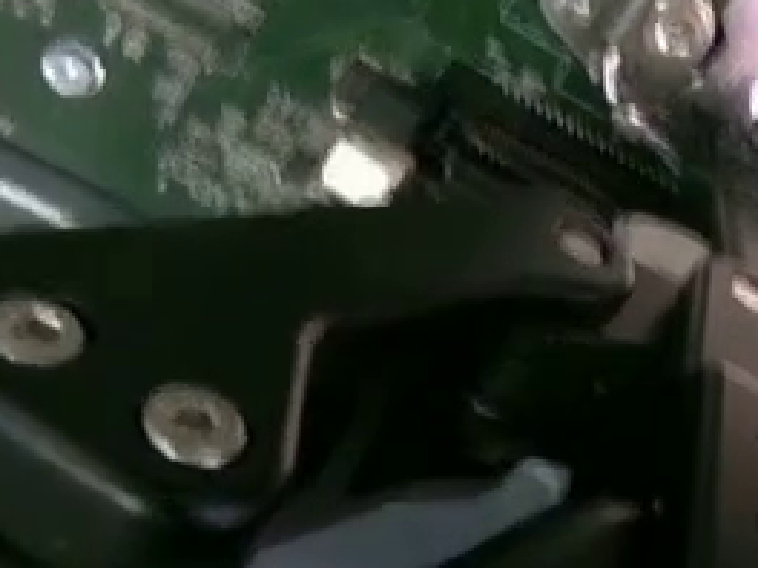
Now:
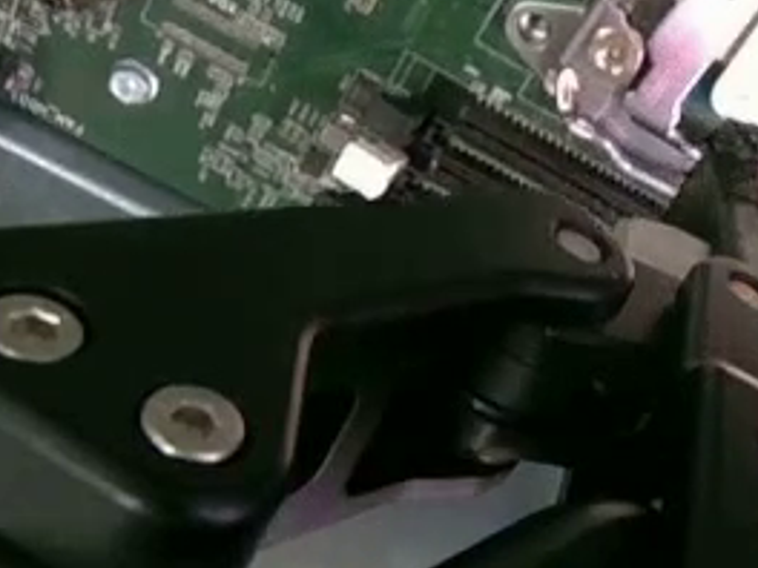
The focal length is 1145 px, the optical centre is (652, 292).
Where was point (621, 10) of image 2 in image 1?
out of view
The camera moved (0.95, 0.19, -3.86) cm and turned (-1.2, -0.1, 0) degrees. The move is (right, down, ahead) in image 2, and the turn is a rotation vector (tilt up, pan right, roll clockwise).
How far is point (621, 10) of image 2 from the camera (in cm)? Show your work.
Same point in image 1: out of view, so can't triangulate
Depth: about 17.7 cm
